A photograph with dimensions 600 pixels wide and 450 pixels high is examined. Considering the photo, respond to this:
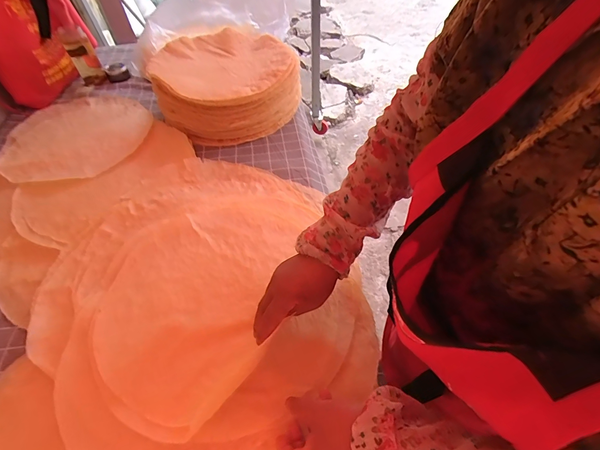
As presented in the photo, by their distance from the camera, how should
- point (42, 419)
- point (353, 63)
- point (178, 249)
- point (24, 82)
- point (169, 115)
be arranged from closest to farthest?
point (42, 419) → point (178, 249) → point (169, 115) → point (24, 82) → point (353, 63)

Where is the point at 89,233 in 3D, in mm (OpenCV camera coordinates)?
(-398, 17, 606)

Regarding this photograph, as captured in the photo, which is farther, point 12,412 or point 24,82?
point 24,82

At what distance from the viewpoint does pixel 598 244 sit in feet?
0.47

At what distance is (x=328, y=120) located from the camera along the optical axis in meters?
1.95

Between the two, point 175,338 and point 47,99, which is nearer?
point 175,338

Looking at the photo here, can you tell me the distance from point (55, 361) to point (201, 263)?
0.24 m

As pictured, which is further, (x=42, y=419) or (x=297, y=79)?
(x=297, y=79)

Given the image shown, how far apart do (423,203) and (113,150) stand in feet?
2.45

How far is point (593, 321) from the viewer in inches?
6.02

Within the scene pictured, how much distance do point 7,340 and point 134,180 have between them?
349 millimetres

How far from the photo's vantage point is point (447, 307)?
0.25 meters

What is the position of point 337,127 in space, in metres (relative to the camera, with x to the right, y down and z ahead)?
(0.229, -0.592, 1.952)

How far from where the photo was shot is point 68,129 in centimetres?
82.8

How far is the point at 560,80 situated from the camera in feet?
0.57

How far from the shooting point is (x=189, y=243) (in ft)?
1.85

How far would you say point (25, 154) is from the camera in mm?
787

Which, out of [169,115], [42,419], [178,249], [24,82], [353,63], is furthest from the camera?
[353,63]

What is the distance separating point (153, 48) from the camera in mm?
1034

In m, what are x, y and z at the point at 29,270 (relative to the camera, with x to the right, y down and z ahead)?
(-0.483, 0.081, 0.572)

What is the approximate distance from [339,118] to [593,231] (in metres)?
1.96

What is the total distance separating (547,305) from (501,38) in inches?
6.53

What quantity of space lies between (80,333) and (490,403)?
52.5 cm
